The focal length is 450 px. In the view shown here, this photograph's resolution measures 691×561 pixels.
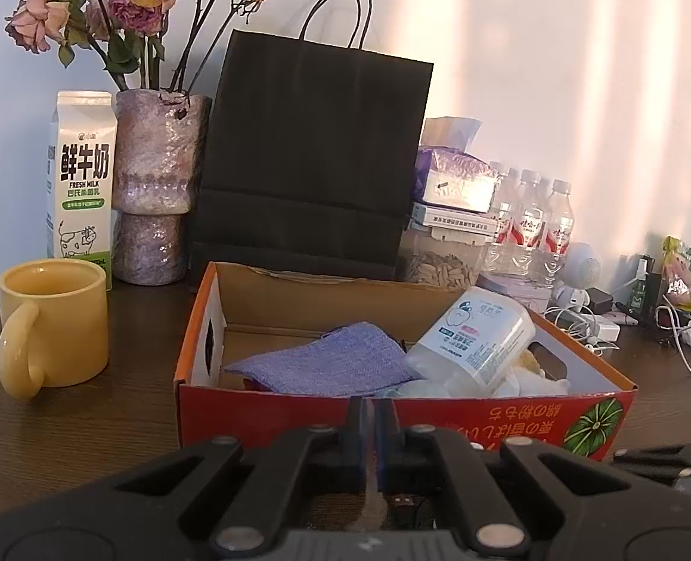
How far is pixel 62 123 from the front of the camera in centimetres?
39.2

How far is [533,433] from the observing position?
0.892 feet

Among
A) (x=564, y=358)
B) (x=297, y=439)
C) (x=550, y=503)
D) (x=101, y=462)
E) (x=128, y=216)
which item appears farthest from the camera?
(x=128, y=216)

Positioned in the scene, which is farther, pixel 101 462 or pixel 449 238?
pixel 449 238

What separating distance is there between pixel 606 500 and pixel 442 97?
66.3 cm

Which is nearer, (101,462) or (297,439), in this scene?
(297,439)

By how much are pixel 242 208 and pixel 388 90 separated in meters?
0.227

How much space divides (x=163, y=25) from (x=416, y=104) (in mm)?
312

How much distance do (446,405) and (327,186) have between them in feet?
1.153

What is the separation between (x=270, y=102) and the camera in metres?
0.497

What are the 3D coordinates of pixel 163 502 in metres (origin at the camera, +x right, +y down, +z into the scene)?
(-0.031, 0.037, 0.064)

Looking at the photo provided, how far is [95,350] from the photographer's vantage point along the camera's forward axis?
1.033 feet

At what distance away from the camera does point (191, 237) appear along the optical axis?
1.802ft

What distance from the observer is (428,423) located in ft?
0.807

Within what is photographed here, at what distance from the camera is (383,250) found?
22.15 inches

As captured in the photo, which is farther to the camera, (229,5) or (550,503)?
(229,5)

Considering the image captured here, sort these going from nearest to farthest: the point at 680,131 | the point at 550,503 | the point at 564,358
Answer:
1. the point at 550,503
2. the point at 564,358
3. the point at 680,131

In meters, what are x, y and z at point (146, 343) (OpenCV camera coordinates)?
(-0.189, 0.058, 0.391)

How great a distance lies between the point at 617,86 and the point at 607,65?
0.045 meters

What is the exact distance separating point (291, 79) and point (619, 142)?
2.020 feet

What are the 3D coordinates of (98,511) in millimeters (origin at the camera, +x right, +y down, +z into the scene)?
(-41, 37, 58)

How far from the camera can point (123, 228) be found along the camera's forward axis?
20.23 inches

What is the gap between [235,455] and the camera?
0.278ft
